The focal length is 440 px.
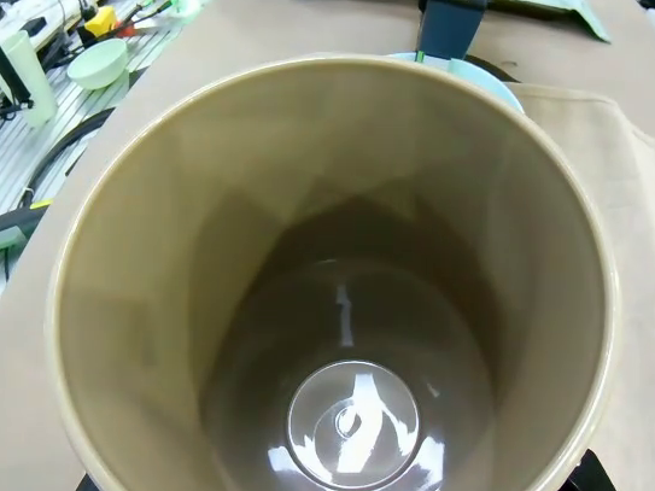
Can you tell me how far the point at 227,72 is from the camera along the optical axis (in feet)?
1.25

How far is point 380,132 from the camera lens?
0.11 meters

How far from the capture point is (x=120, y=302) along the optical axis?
9.5cm

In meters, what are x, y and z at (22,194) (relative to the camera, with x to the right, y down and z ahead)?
(-0.451, -0.079, 0.535)

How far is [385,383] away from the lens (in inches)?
5.96

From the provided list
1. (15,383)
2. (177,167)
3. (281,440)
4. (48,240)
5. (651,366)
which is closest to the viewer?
(177,167)

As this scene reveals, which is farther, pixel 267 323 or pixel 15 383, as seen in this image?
pixel 15 383

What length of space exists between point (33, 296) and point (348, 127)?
272 millimetres

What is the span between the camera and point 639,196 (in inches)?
9.48

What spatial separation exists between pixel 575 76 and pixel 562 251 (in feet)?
1.16

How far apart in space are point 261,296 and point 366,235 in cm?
4.0

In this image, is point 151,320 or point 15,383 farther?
point 15,383

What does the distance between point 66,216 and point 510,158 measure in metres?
0.32

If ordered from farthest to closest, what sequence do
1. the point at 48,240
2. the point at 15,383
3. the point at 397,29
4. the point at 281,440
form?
1. the point at 397,29
2. the point at 48,240
3. the point at 15,383
4. the point at 281,440

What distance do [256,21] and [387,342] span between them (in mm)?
411

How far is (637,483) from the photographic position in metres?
0.15

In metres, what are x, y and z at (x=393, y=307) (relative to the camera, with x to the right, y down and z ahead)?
(0.023, 0.021, 0.151)

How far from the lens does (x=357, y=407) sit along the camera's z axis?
0.488 feet

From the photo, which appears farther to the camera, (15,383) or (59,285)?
(15,383)

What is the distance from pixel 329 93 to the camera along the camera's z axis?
0.343 feet

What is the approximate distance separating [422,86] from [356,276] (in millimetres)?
73

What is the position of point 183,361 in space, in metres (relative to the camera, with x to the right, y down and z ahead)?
(-0.042, 0.033, 0.119)

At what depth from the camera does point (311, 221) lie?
0.447 feet
